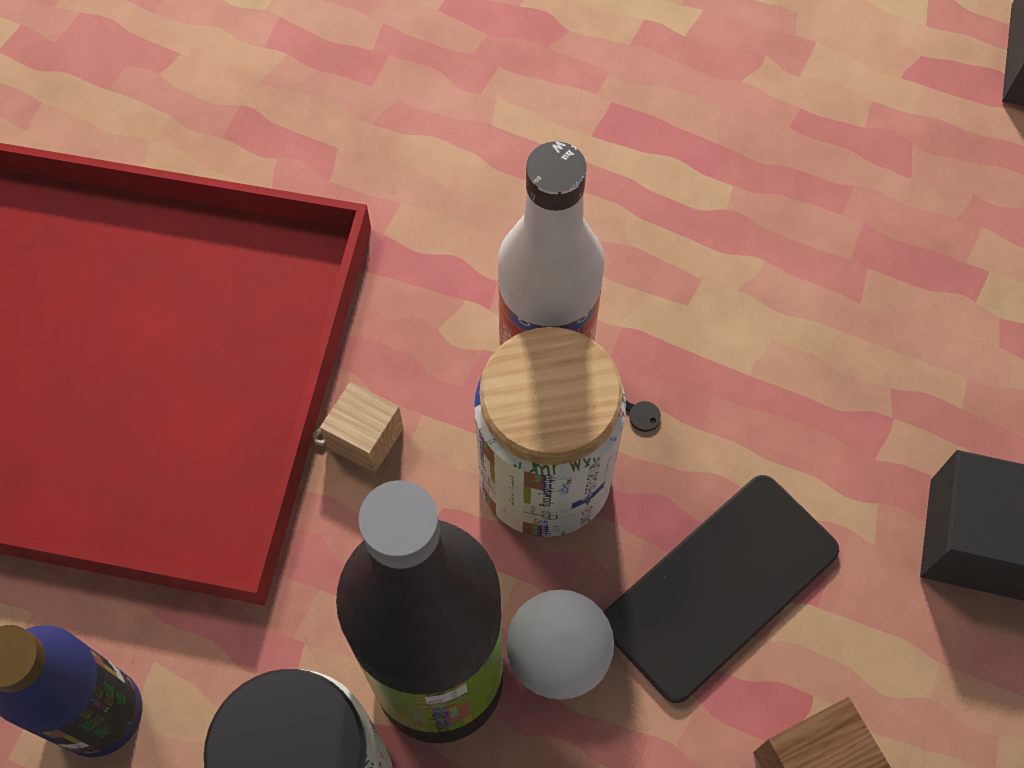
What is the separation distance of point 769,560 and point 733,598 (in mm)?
33

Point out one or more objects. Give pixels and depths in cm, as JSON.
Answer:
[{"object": "phone", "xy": [719, 587], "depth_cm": 77.3}]

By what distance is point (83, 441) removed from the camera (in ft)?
2.684

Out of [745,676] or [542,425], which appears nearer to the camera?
[542,425]

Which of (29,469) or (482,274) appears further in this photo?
(482,274)

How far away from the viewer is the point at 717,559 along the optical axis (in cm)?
78.0

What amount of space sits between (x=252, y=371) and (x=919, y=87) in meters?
0.523

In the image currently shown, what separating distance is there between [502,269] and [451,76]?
0.284 meters

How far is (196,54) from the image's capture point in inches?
37.35

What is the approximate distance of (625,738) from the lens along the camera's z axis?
74.5 cm

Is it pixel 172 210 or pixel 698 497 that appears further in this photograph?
pixel 172 210

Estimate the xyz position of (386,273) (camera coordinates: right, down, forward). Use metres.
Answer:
(-0.086, -0.075, 0.872)

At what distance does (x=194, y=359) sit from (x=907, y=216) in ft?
1.633

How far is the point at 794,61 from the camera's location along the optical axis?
0.946m

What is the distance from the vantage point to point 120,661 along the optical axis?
0.763 metres

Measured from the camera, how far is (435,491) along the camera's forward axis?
807 mm

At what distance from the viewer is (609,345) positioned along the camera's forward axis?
2.787ft

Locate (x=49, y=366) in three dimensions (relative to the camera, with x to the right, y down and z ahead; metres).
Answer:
(-0.304, -0.012, 0.840)
